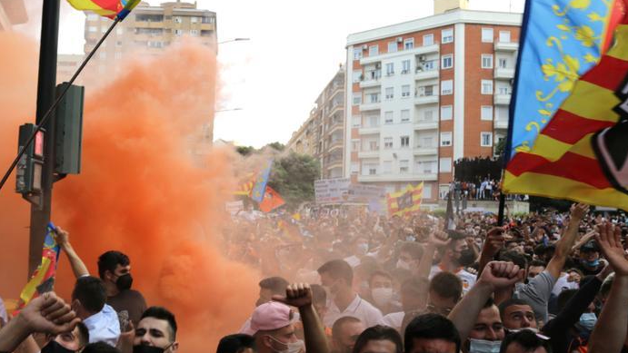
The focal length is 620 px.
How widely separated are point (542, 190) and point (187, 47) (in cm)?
868

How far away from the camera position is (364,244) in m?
15.2

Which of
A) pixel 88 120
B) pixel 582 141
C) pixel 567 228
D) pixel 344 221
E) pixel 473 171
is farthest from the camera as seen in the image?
pixel 473 171

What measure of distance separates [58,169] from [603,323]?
485cm

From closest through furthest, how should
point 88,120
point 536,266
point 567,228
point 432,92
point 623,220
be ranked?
point 567,228
point 536,266
point 88,120
point 623,220
point 432,92

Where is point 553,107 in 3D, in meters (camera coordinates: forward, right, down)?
(4.44, 1.60, -0.46)

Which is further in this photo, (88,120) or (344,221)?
(344,221)

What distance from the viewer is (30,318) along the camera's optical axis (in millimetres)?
2669

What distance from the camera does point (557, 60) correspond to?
456 cm

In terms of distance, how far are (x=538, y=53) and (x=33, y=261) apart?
476 centimetres

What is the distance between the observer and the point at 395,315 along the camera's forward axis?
5468 millimetres

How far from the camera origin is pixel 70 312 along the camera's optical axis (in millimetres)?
2663

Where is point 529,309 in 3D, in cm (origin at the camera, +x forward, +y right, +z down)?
(475, 156, 99)

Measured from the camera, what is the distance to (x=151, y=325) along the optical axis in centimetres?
361

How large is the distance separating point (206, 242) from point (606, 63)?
8133 mm

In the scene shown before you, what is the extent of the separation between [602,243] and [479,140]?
5921cm

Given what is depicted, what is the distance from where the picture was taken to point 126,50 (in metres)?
12.9

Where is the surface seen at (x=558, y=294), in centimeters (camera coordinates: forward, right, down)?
(708, 263, 129)

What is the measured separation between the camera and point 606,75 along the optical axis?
4.40 metres

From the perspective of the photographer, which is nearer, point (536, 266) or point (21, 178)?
point (21, 178)

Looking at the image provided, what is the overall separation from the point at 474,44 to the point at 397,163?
13.5 m

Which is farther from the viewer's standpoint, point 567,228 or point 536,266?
point 536,266

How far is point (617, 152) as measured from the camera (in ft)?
14.1
